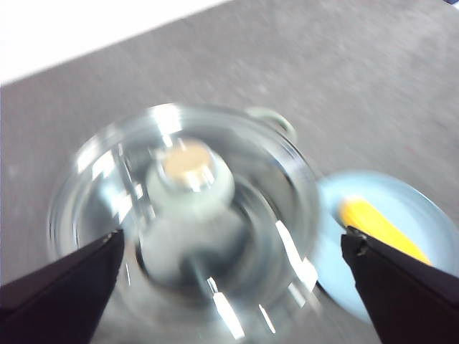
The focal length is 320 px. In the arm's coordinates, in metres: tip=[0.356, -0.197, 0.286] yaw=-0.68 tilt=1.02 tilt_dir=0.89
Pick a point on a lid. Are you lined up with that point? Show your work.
Lid: pixel (183, 216)
Where the gripper would land if lowered vertically: (234, 327)
Offset right in the image ≈ -0.044 m
Offset up in the image ≈ 0.080 m
Image right, in the arm's axes = (cos(yaw), sin(yaw)) = (cos(-0.68), sin(-0.68)) = (0.778, -0.629)
Image up, in the arm's axes = (-sin(yaw), cos(yaw)) = (0.629, 0.778)
Move = offset right × image right + offset up × image up = -0.044 × (0.778, -0.629) + 0.080 × (0.629, 0.778) = (0.016, 0.090) m
Goal = tip + move = (0.356, -0.197) + (0.016, 0.090) = (0.372, -0.107) m
Distance to move = √(0.016² + 0.090²) = 0.091 m
Lined up (within 0.02 m)? 0.091 ≥ 0.02, so no
